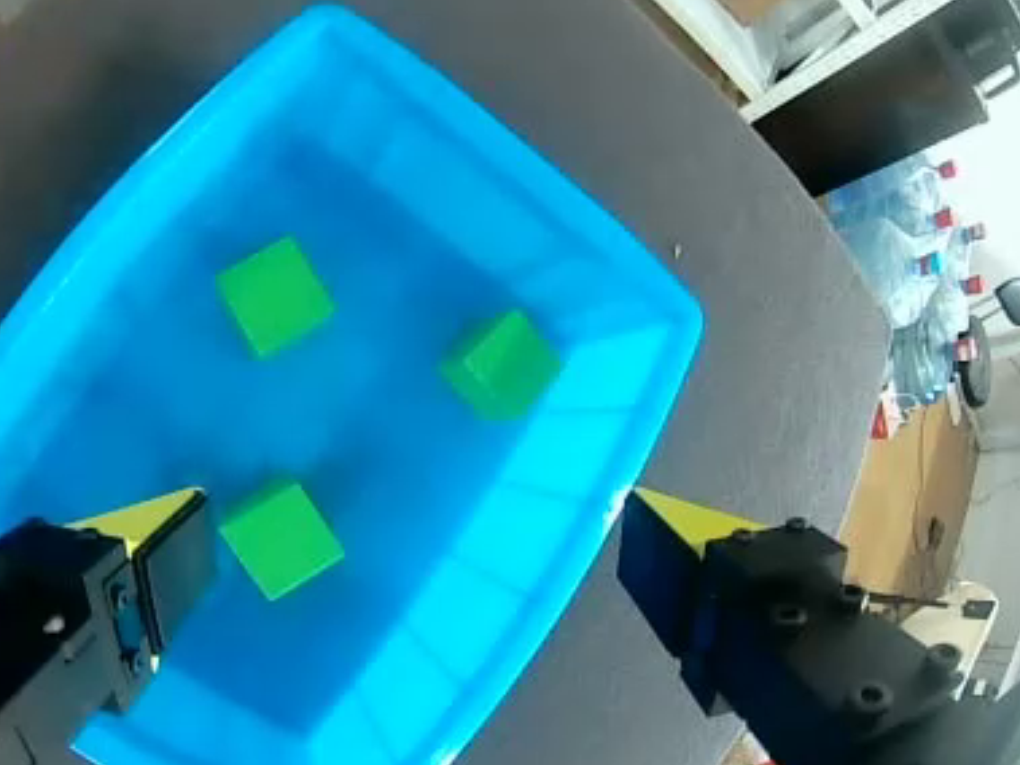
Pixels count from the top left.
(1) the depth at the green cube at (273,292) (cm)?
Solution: 17.3 centimeters from the camera.
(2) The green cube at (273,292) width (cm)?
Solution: Close to 2.9 centimeters.
